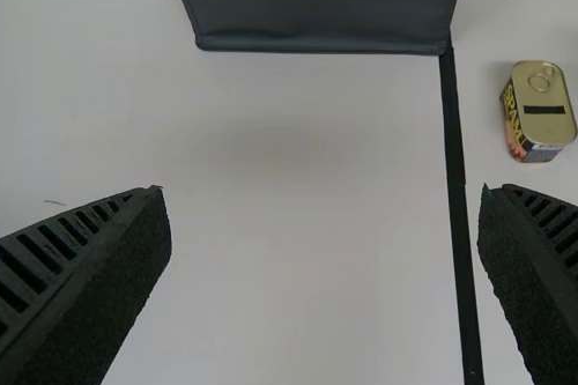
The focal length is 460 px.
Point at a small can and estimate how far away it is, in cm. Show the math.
Position in the image: (536, 106)
Edges: (532, 61), (545, 161)
Size in pixels = √((545 − 532)² + (161 − 61)²) = 101 px
Actual size ≈ 10.9 cm
Distance from the camera = focal length × actual size ÷ size in pixels = 460 × 10.9 ÷ 101 = 49.6 cm
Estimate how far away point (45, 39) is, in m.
0.542
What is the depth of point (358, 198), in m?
0.462
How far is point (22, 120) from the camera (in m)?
0.495
